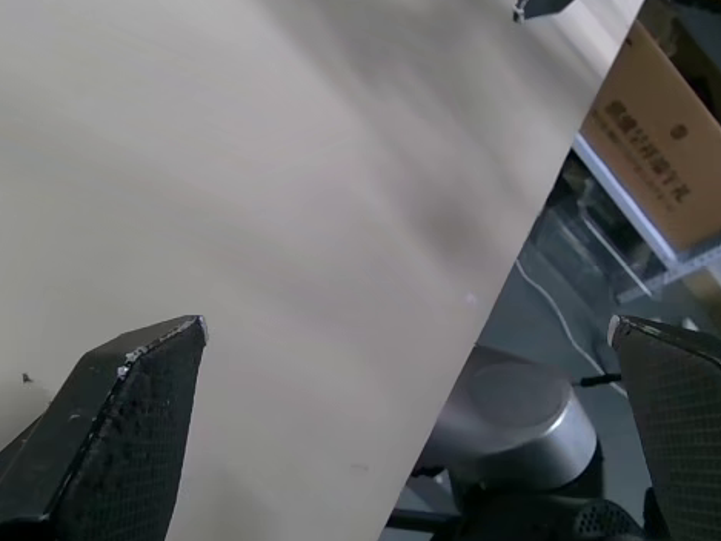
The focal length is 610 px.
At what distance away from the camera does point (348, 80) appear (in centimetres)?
19.0

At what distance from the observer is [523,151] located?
0.799 ft

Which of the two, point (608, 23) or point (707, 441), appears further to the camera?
point (608, 23)

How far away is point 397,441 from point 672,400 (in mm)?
71

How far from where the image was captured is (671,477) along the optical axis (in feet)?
0.273

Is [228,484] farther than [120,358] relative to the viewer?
Yes

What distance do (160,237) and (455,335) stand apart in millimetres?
85

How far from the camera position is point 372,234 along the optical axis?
16.6 cm

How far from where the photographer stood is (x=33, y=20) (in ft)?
0.425

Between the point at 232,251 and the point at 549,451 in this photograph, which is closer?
the point at 232,251

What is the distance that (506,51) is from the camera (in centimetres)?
27.5

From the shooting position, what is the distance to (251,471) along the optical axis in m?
0.114

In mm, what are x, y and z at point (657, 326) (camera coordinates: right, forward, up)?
(45, 91, -9)

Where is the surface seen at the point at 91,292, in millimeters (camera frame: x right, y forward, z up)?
(-49, 110, -4)

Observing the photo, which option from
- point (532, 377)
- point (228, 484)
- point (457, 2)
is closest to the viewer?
point (228, 484)

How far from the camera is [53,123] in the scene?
0.121m

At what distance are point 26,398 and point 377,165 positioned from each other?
0.115m

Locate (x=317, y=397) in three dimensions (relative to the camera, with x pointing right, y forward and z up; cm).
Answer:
(-0.9, 13.1, -2.8)

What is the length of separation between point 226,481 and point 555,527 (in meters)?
0.245

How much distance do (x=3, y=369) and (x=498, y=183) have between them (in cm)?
17.0

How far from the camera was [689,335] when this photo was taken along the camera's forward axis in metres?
0.084

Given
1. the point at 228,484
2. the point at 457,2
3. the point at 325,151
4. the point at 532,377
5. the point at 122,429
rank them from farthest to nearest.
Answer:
the point at 532,377 → the point at 457,2 → the point at 325,151 → the point at 228,484 → the point at 122,429

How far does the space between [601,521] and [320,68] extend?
0.260m
